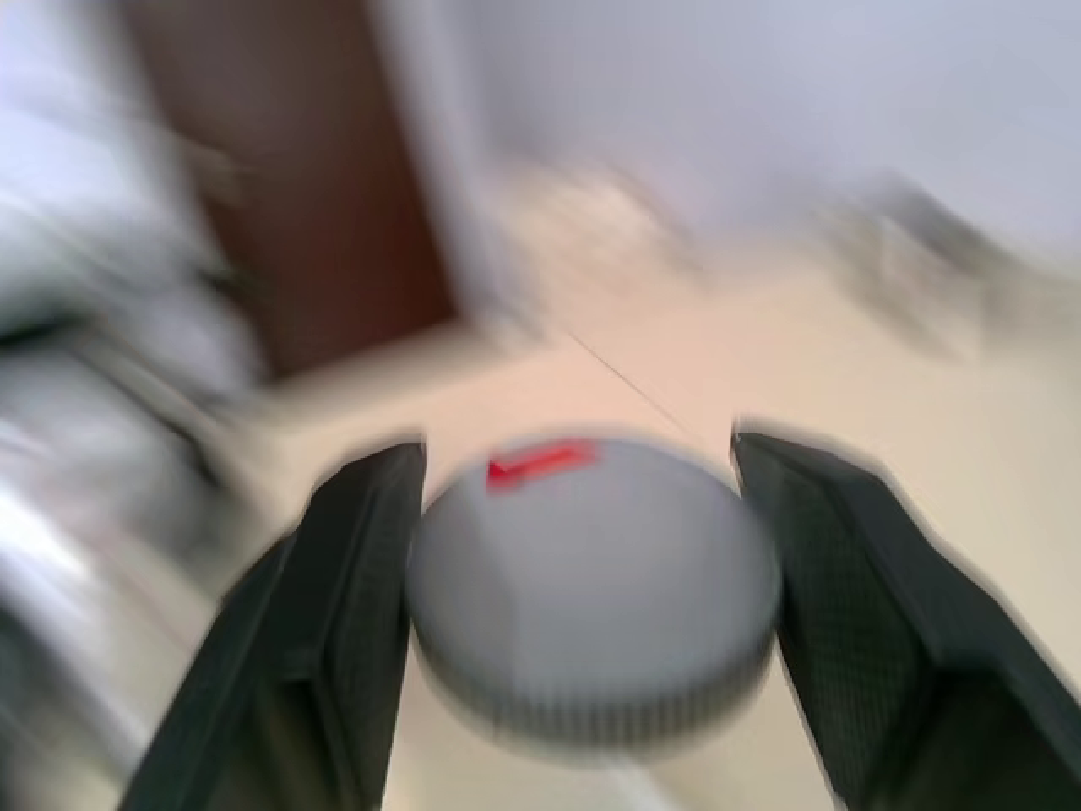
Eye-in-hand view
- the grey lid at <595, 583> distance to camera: 8 cm.
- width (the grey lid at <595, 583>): 4 cm.
